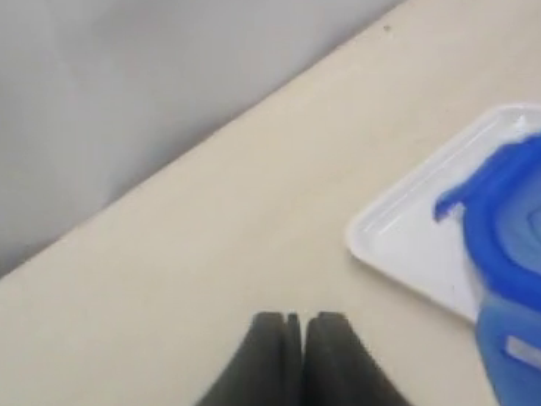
Pixel (66, 402) sits 41 cm from the camera.
The distance from the camera to pixel (188, 256) is 49 cm.
The depth at pixel (521, 219) is 19 cm.
Pixel (108, 97) and pixel (119, 350) are 21 cm apart.
Comparing pixel (144, 181) with pixel (119, 350), the nearer to the camera is pixel (119, 350).
The image puts pixel (519, 75) at a depth of 56 cm.
